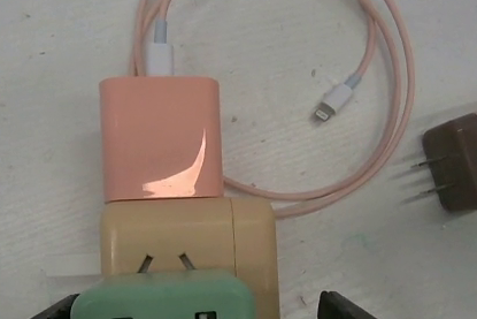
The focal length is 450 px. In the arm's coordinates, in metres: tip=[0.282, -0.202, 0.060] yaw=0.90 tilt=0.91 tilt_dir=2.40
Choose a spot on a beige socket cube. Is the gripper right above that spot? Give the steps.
Beige socket cube: at (220, 233)
Spot straight below the gripper: (204, 300)
Gap right in the picture ≈ 0.005 m
Gap up in the picture ≈ 0.023 m
Picture right, in the arm's axes = (cos(yaw), sin(yaw)) = (cos(0.90), sin(0.90)) = (0.622, 0.783)
Picture up, in the arm's axes = (-sin(yaw), cos(yaw)) = (-0.783, 0.622)
Move = gap right * picture right + gap up * picture up = 0.005 * (0.622, 0.783) + 0.023 * (-0.783, 0.622) = (-0.015, 0.018) m
Goal = tip + move = (0.282, -0.202) + (-0.015, 0.018) = (0.267, -0.184) m
Length of the move = sqrt((-0.015)^2 + 0.018^2) = 0.023 m
Lined up (within 0.02 m)? 0.023 >= 0.02, so no
